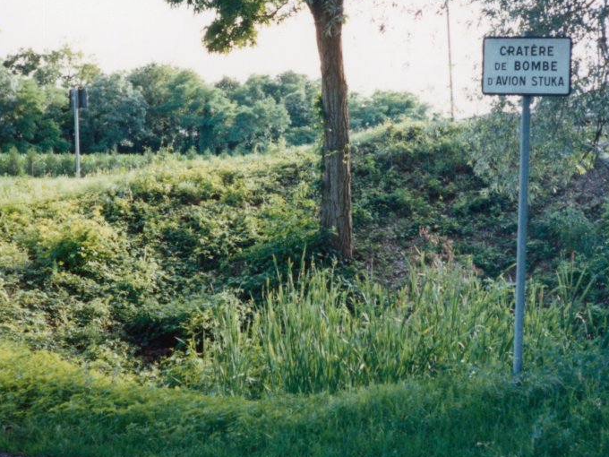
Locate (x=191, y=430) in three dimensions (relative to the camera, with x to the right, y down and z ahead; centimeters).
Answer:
(-87, 155, 654)

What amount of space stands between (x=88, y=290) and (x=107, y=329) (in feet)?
4.09

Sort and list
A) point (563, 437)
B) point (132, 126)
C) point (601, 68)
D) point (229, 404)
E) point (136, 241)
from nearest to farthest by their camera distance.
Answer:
point (563, 437) < point (229, 404) < point (601, 68) < point (136, 241) < point (132, 126)

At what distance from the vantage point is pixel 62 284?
13.8 m

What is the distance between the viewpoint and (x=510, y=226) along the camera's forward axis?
15892mm

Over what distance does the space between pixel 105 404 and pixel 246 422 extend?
52.2 inches

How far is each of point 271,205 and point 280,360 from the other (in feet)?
28.4

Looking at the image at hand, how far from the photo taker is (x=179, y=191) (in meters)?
18.1

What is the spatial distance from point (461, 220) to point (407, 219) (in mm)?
1063

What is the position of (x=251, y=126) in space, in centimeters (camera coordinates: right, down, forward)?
(-316, -603, 4945)

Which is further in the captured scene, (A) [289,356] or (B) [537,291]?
(B) [537,291]

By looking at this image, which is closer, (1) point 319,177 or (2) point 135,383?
(2) point 135,383

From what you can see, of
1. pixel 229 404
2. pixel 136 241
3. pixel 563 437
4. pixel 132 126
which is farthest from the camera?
pixel 132 126

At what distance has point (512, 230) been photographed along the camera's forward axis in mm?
15725

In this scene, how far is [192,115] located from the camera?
51.5m

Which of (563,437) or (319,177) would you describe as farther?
(319,177)

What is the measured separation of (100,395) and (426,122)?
13.7 meters

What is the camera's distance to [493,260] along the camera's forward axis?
48.2ft

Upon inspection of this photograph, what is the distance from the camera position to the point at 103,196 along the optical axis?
57.7 ft

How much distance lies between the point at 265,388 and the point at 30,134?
137 ft

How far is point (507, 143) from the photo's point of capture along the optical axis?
1045 centimetres

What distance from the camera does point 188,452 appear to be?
6.13m

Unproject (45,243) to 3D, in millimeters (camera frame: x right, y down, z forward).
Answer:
(-4573, 258, 14757)
